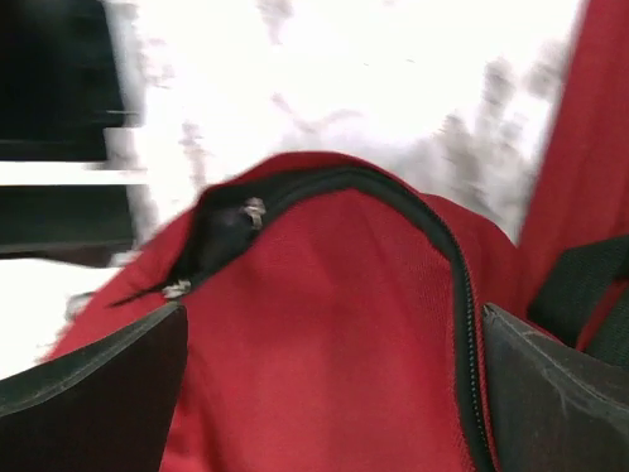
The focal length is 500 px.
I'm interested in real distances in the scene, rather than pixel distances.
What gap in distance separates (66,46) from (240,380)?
15.3cm

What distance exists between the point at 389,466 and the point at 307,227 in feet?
0.360

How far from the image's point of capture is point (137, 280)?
0.906ft

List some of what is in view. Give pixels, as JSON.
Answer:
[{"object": "black zipper", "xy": [456, 284]}]

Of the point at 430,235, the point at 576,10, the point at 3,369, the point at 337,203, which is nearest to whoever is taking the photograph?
the point at 430,235

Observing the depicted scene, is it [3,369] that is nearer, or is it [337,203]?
[337,203]

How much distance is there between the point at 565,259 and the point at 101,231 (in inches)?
8.33

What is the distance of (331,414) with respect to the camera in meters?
0.215

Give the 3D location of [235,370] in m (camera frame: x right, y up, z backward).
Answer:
(-0.037, -0.064, -0.235)

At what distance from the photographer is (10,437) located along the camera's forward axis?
74 mm

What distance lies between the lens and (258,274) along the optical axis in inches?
9.32

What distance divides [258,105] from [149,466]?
0.816 feet

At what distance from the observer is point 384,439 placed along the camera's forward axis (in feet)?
0.673

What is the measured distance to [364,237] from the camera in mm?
218

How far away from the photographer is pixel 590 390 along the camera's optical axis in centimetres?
7.8

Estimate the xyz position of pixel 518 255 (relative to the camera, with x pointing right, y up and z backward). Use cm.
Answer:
(10.7, -1.0, -25.1)

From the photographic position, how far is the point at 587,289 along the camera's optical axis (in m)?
0.237

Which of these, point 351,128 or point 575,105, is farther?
point 351,128
